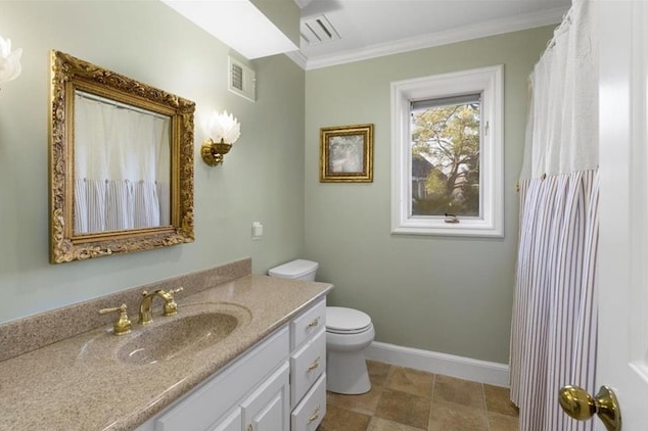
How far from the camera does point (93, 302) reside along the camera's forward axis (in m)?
1.11

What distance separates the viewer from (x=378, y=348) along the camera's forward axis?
244cm

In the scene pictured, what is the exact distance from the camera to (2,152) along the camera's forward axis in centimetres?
89

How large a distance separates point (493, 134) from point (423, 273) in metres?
1.08

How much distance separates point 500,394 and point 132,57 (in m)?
2.76

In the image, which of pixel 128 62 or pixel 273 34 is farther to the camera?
pixel 273 34

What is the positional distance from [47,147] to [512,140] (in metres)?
2.39

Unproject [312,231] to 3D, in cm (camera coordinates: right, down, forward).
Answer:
(-10, 13, 263)

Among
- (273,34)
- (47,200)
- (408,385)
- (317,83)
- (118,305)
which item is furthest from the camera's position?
(317,83)

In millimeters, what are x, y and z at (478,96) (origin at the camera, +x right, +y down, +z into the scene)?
(1145, -879, 2303)

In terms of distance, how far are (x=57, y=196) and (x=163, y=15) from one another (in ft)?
2.98

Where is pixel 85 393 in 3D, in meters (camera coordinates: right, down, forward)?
(-0.56, 0.42, 0.73)

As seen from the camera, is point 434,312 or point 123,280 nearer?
point 123,280

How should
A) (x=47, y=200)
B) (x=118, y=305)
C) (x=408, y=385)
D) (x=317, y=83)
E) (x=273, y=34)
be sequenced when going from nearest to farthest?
(x=47, y=200)
(x=118, y=305)
(x=273, y=34)
(x=408, y=385)
(x=317, y=83)

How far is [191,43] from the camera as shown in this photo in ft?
4.97

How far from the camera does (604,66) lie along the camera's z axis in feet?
1.92

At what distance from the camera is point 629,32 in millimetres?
502

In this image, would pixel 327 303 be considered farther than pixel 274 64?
Yes

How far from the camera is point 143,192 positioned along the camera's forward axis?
1321mm

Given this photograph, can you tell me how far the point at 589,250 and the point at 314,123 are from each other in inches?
80.5

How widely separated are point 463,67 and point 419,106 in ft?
1.33

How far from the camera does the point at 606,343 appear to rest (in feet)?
1.90

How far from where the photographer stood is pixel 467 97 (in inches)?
91.8
